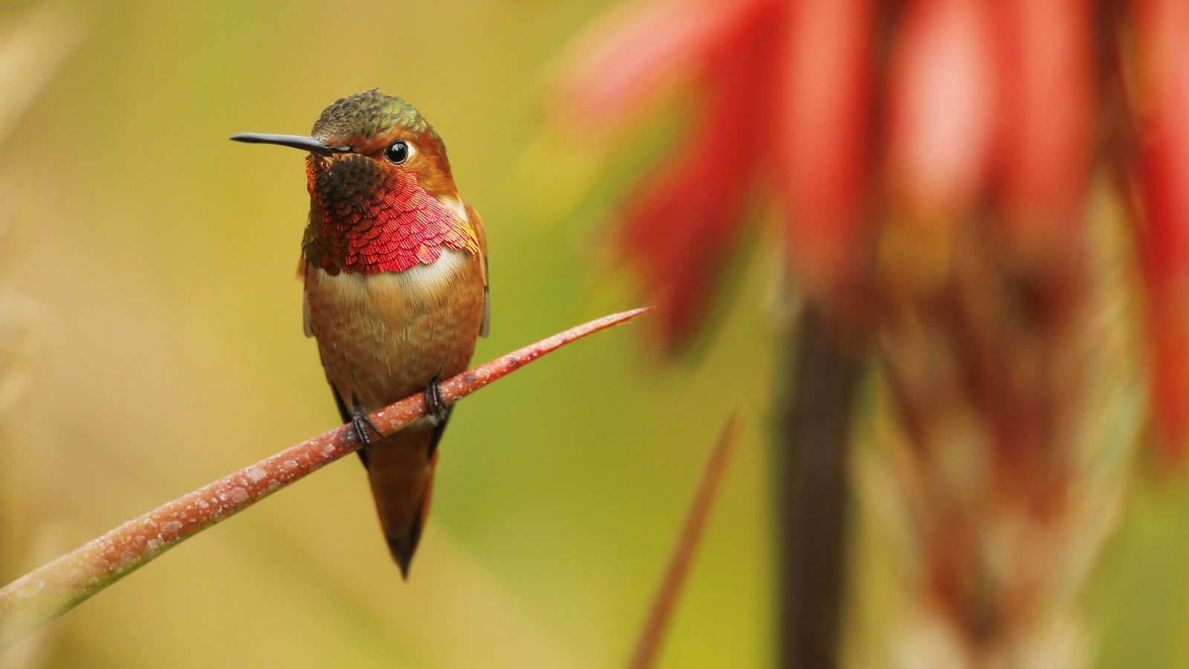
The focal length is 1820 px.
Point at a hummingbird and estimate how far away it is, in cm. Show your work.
Location: (389, 288)
Endpoints: (371, 92), (407, 577)
Size in pixels = sqrt((407 - 371)^2 + (577 - 92)^2) = 486 px
Real size: about 7.5 cm
Distance from the camera = focal length * real size / size in pixels = 1820 * 7.5 / 486 = 28.1 cm
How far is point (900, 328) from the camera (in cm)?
34.7
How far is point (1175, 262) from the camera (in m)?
0.308
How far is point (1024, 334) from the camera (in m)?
0.342
